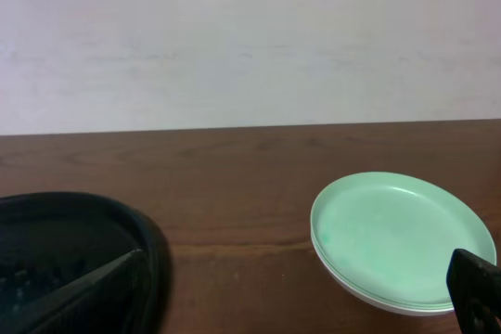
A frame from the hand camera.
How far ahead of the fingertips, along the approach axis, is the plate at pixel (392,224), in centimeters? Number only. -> 21.9
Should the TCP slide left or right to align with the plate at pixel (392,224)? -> right
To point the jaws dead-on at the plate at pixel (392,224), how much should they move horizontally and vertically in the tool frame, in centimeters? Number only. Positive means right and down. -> [11.3, 13.5]
